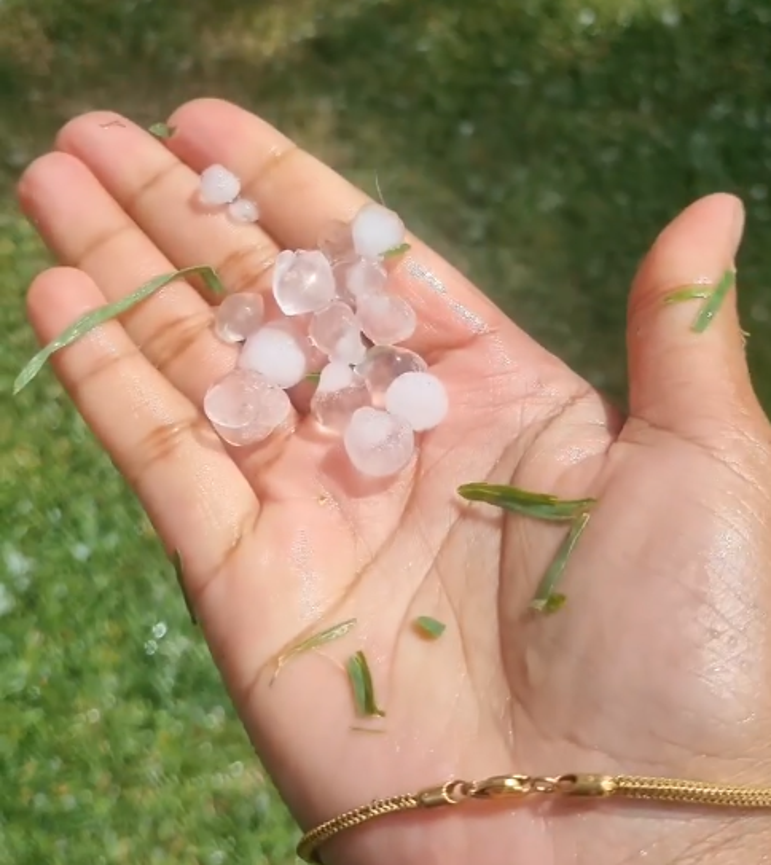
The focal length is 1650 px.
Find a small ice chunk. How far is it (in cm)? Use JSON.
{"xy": [246, 408], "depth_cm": 33.1}
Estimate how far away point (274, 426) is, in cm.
33.6
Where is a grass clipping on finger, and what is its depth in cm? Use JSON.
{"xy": [112, 314], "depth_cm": 34.8}
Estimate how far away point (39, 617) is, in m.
0.445
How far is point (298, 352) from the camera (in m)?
0.343
